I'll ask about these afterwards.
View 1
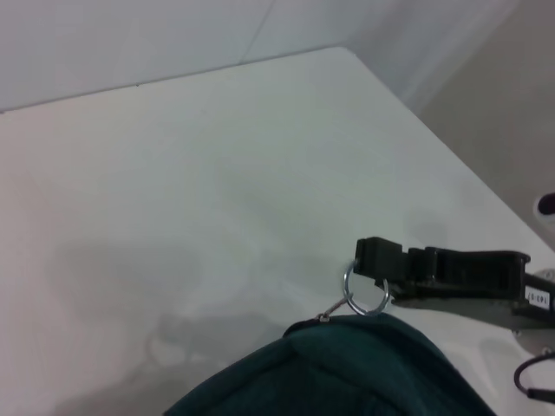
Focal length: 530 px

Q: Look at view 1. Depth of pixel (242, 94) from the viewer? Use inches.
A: 22.2 inches
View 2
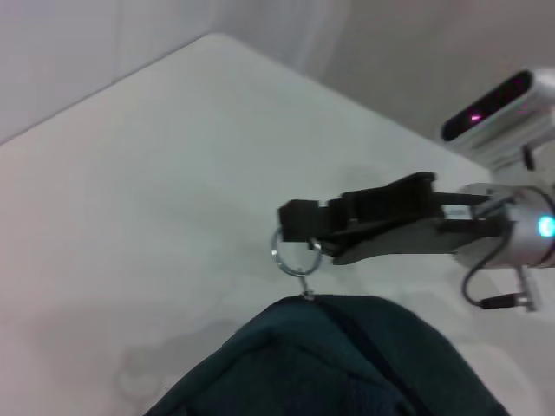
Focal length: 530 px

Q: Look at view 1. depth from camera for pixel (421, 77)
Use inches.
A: 48.7 inches
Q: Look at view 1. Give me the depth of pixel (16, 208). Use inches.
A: 14.4 inches
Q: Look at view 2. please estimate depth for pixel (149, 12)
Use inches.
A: 21.9 inches
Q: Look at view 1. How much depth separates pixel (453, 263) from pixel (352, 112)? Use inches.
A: 13.5 inches
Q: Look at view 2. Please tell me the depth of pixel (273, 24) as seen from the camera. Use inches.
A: 36.9 inches
